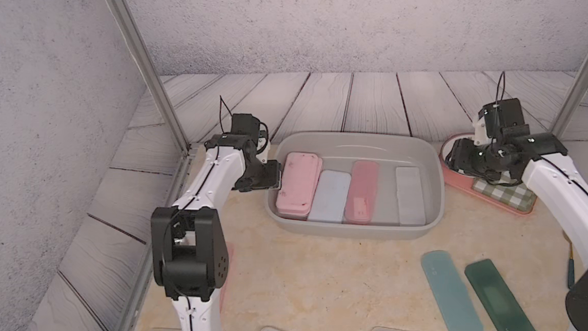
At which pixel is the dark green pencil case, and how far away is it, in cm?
(515, 329), 83.9 cm
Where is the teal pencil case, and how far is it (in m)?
(458, 308), 0.894 m
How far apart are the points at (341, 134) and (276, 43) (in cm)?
36.4
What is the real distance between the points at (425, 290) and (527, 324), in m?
0.23
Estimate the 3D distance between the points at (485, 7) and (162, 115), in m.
0.93
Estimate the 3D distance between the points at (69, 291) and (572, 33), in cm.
128.4
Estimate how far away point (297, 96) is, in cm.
113.5
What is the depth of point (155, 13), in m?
0.94
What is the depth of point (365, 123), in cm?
121.1
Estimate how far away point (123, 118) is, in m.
0.96
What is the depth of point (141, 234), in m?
1.02
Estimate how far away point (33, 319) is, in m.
0.67
